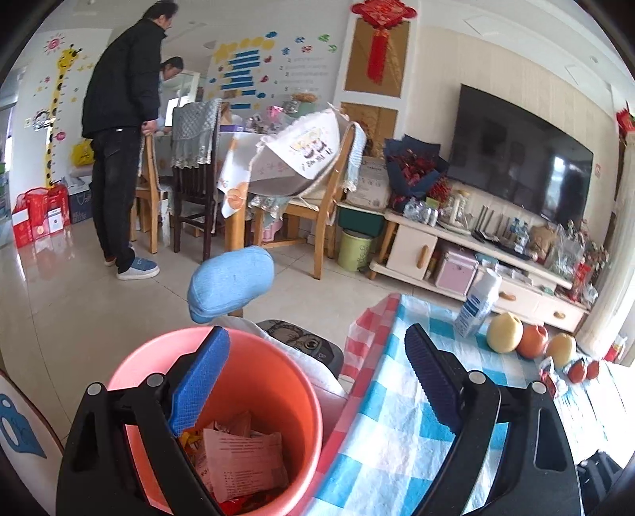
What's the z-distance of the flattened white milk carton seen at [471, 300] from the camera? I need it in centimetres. No flattened white milk carton in view, so I can't say.
Find a pink bin and give the pixel. [278, 381]
At which pixel can you see the blue checked tablecloth, and how far away, in centimetres? [397, 437], 21.2 cm
